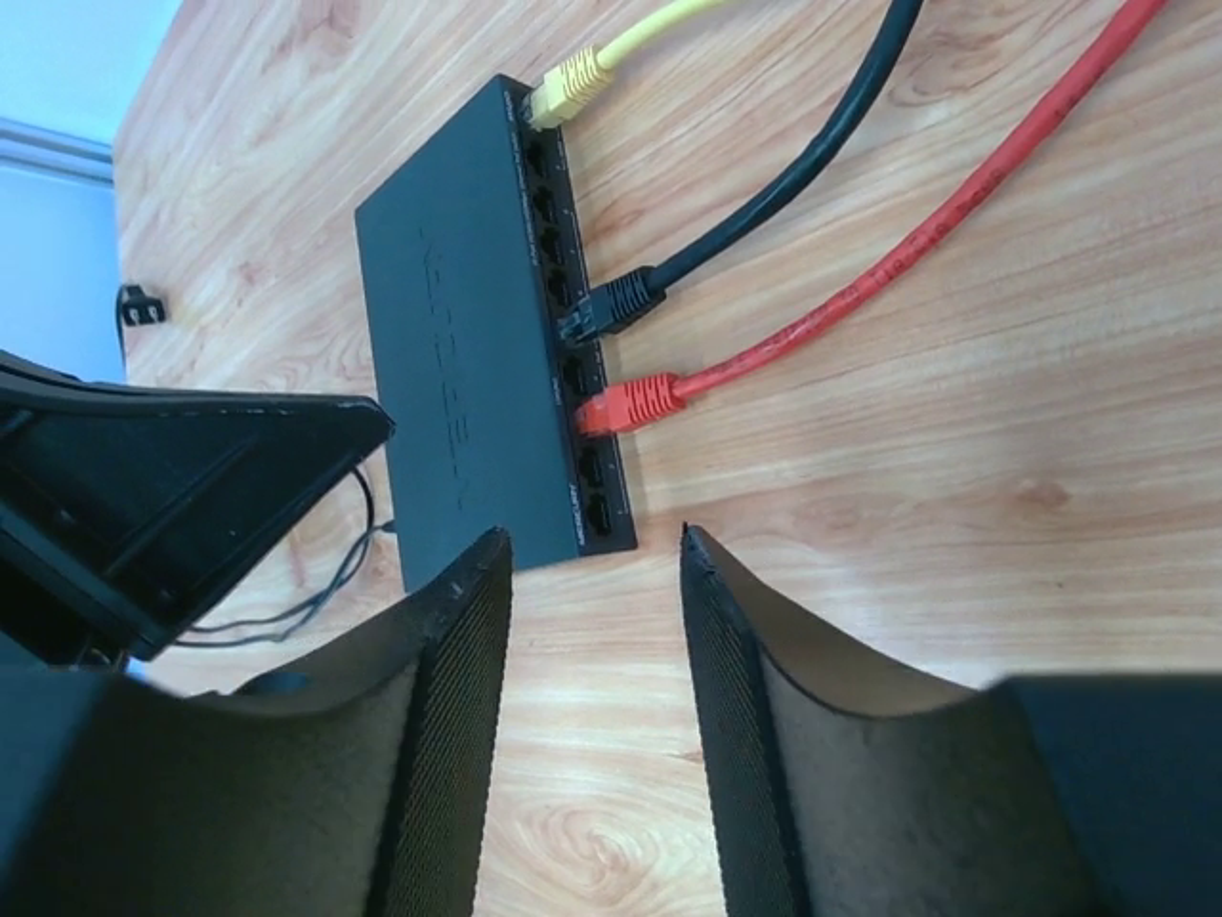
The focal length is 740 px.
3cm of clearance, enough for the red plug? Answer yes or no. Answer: yes
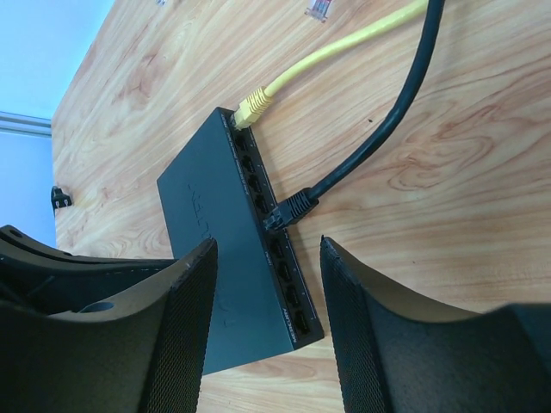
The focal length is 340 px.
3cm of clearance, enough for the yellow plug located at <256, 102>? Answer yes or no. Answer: yes
